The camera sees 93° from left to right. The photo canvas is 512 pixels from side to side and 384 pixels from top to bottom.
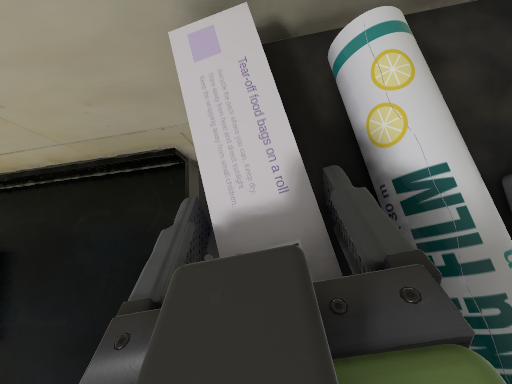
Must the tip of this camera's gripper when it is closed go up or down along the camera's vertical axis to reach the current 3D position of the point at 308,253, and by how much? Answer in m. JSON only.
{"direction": "down", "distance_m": 0.026}

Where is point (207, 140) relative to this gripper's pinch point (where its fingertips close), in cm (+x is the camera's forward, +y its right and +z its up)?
(-1.1, -3.4, 3.6)

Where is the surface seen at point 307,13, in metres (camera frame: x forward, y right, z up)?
(0.218, 0.046, 0.160)

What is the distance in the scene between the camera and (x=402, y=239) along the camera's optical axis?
8.7cm

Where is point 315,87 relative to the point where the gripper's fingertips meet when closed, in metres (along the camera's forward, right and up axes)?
(0.044, 0.045, 0.092)

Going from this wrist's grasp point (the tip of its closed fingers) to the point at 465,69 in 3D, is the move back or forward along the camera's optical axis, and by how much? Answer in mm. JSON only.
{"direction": "forward", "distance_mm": 28}

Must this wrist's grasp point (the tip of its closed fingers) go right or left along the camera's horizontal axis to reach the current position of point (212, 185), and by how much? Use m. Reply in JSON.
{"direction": "left", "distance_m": 0.029}

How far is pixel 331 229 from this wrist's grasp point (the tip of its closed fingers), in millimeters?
58

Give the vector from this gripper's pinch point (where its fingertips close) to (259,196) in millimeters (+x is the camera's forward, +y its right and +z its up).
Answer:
(-24, -3, 3)

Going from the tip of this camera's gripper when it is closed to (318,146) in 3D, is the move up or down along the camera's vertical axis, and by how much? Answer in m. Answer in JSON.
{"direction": "up", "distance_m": 0.041}

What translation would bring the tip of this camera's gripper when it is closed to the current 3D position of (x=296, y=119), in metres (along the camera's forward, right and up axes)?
(0.041, 0.029, 0.065)

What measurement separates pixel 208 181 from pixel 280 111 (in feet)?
0.193

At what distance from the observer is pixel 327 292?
6.7cm

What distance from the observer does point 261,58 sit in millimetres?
154

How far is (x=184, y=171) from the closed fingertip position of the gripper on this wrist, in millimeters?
370

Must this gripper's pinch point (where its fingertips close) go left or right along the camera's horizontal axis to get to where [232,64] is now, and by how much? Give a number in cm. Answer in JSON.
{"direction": "left", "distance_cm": 1.9}

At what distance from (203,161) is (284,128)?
0.168 ft

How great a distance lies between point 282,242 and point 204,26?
0.153 meters

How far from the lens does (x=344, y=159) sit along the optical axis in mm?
186

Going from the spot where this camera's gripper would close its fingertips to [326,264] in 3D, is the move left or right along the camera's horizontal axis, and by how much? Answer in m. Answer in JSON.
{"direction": "right", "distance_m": 0.031}
